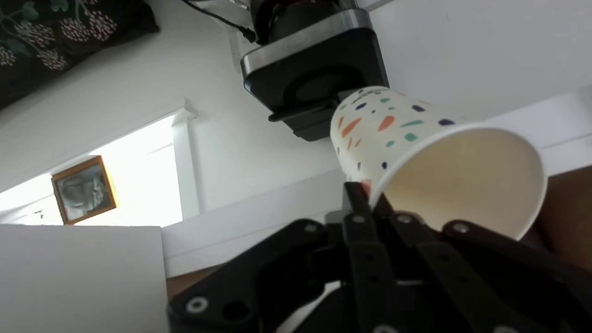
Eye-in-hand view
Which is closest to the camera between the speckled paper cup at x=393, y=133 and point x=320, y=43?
It looks like the speckled paper cup at x=393, y=133 is nearer.
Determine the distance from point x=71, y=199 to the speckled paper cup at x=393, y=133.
Just about 39.7 inches.
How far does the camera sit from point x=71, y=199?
36.1 inches.
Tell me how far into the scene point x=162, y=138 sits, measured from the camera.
Around 33.9 inches.
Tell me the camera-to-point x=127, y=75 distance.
The depth is 36.0 inches.
